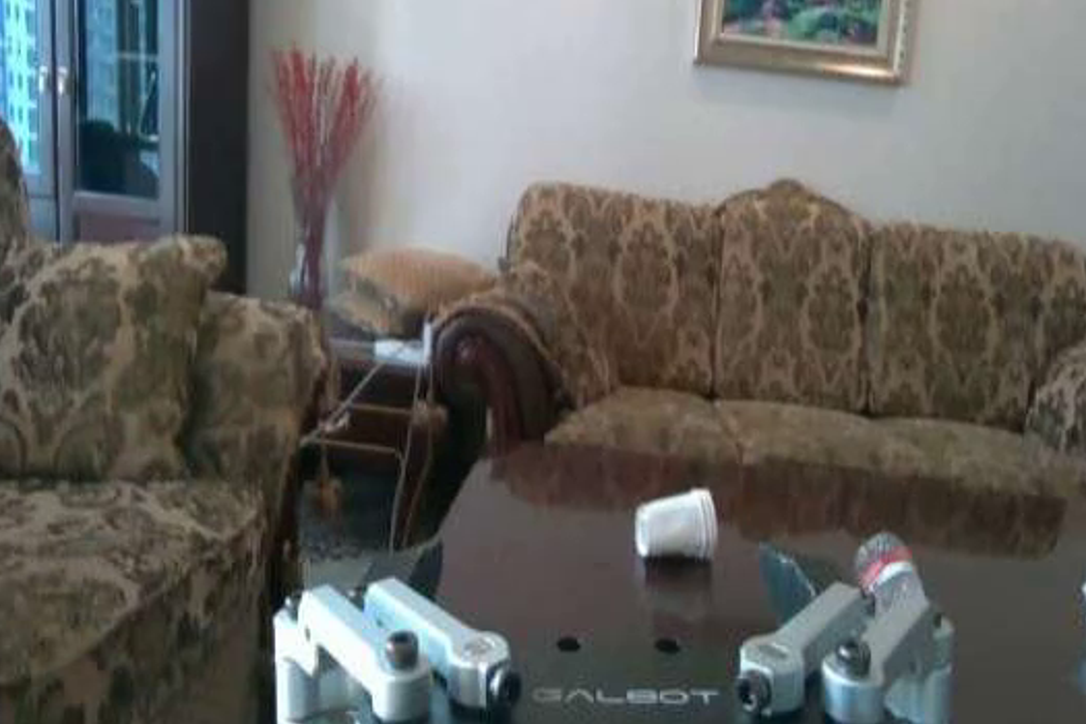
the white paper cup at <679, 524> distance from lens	0.949 m
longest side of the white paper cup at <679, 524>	0.118 m
